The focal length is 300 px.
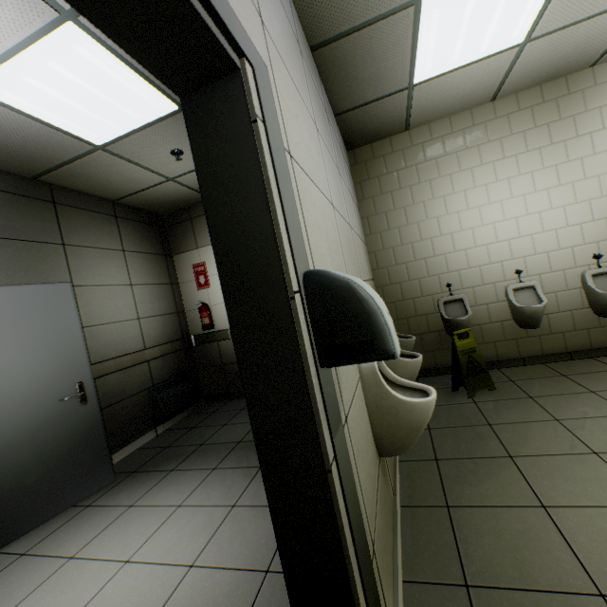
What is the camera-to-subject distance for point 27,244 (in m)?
3.13

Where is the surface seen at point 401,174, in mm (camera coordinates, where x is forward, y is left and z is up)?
(4090, -1323, 1732)

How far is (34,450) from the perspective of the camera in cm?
257

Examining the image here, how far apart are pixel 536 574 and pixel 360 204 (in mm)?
3914

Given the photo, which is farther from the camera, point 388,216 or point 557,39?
point 388,216

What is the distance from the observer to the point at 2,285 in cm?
262

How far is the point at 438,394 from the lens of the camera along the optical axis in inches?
139

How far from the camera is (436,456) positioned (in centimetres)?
237

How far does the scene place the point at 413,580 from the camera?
145 cm

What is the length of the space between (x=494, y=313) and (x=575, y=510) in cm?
267

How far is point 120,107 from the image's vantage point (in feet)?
8.29

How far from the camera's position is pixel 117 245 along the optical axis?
4172mm

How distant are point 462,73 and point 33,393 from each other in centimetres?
500

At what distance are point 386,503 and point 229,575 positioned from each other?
0.97 m

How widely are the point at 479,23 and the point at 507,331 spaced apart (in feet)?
10.6

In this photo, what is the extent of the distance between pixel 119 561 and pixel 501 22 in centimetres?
489

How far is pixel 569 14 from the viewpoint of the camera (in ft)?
8.38

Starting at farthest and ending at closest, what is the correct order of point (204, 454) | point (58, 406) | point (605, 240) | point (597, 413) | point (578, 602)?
point (605, 240), point (204, 454), point (58, 406), point (597, 413), point (578, 602)

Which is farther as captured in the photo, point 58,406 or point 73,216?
point 73,216

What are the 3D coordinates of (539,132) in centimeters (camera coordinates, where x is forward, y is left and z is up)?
(363, -282, 205)

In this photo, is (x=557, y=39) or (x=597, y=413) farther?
(x=557, y=39)

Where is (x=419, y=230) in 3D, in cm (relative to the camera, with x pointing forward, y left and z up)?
(408, -156, 98)

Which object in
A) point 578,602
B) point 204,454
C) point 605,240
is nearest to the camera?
point 578,602
